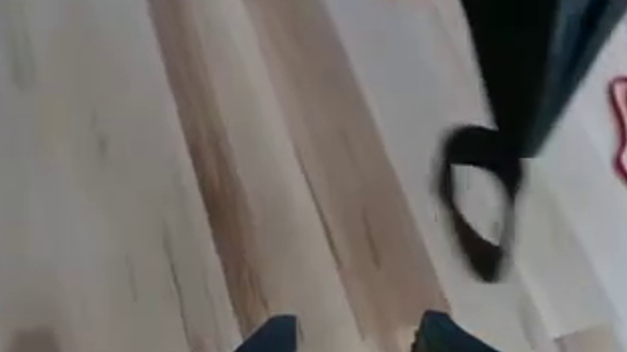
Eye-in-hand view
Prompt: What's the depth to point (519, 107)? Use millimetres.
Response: around 215 mm

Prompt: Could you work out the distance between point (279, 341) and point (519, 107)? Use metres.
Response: around 0.153 m

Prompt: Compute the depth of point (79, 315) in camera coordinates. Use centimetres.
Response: around 19.5 cm

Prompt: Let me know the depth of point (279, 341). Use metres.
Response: around 0.088 m

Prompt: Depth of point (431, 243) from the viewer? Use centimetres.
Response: around 26.7 cm

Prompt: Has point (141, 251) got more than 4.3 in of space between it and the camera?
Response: yes

